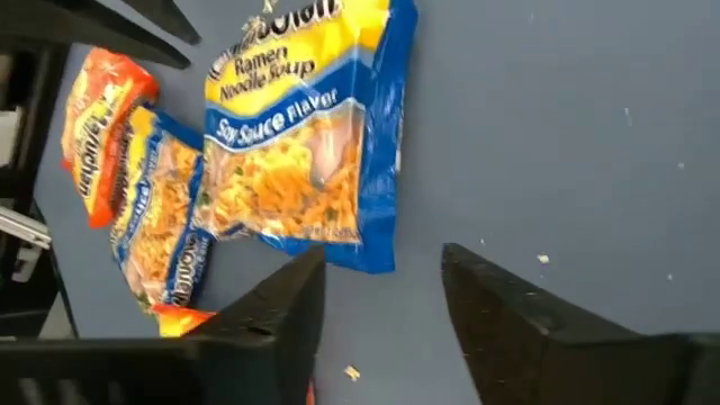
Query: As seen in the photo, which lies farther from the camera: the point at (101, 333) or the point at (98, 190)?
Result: the point at (101, 333)
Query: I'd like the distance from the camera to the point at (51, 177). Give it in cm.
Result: roughly 48.2 cm
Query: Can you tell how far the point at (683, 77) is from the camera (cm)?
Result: roughly 10.6 cm
